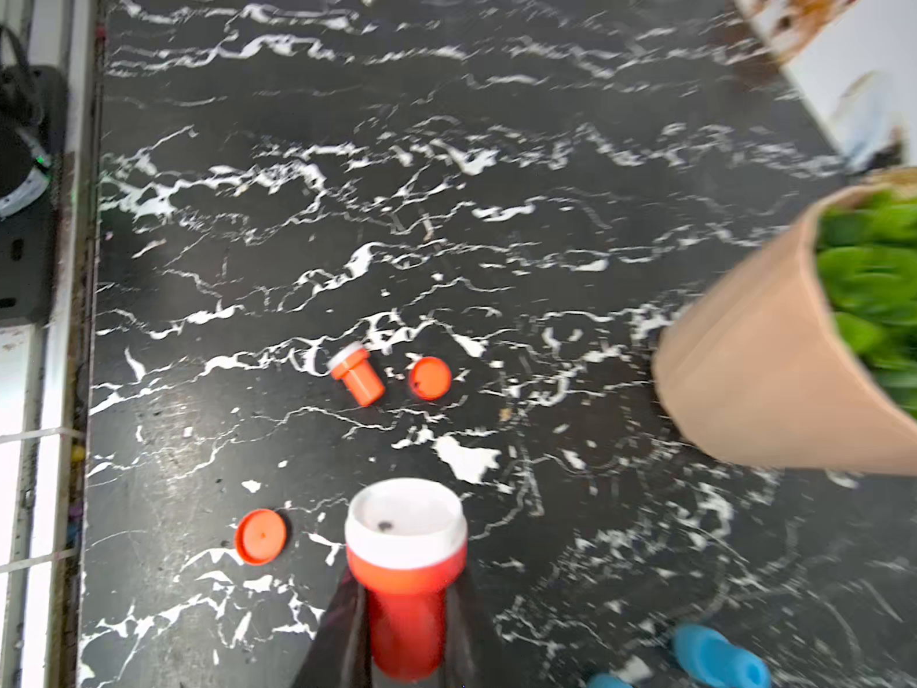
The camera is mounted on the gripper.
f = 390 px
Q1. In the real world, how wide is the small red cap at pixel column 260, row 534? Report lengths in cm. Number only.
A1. 2.8

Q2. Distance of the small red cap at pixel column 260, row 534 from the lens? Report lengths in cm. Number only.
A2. 21.7

